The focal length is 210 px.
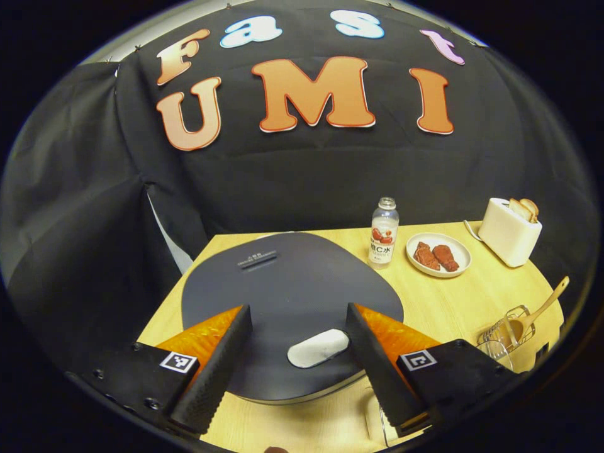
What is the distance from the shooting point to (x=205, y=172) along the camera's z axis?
68.3 centimetres

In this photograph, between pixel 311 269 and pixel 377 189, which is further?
pixel 377 189

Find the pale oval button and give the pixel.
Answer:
(318, 348)

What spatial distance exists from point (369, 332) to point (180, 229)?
1.016m

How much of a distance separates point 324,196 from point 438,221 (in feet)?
1.569

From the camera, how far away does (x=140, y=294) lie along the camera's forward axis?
2.117ft

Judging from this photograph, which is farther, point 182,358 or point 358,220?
point 358,220

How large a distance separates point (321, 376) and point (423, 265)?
43.6cm

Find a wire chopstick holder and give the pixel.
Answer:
(504, 330)

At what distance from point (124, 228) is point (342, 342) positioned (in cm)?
91.0

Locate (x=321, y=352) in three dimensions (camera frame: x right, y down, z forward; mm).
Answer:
(15, 103, 118)

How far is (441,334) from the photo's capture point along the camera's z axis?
0.252 m

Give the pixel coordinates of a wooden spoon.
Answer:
(539, 310)

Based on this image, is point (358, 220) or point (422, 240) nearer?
point (422, 240)

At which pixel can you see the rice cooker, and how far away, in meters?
(287,296), 0.179 meters

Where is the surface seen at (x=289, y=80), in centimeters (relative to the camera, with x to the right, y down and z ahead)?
(-3.2, -49.6, 44.7)

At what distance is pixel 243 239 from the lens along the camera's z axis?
697 mm

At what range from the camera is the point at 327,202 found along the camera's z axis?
67.7cm

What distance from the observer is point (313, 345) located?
0.125 metres

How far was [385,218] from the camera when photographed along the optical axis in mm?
406

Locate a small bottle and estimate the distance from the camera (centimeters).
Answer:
(384, 231), 41.5 centimeters

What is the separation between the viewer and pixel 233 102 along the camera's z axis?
500 mm

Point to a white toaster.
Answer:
(511,231)
